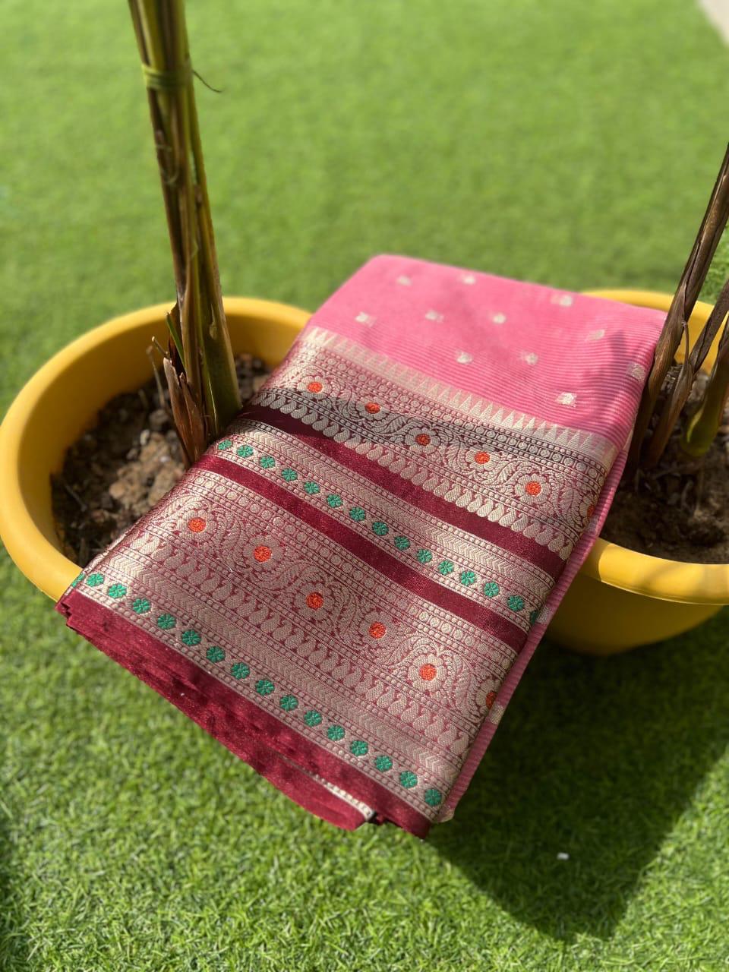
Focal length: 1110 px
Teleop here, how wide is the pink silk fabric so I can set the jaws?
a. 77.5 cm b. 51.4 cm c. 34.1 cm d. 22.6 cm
d.
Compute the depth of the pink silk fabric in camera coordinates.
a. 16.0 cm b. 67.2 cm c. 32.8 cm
b.
